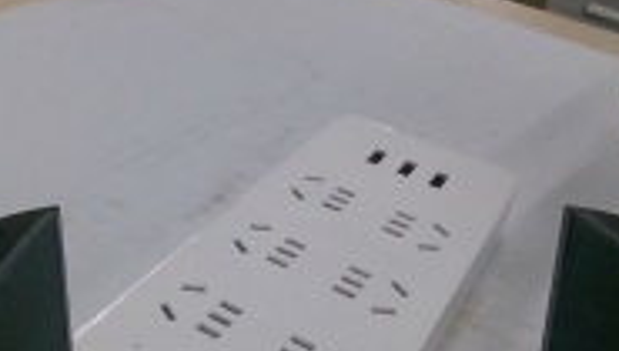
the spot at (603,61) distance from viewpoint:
55 cm
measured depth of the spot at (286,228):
26 cm
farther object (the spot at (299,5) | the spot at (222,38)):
The spot at (299,5)
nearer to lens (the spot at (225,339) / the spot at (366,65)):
The spot at (225,339)
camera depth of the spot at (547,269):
32 cm
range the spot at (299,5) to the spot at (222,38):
10 cm
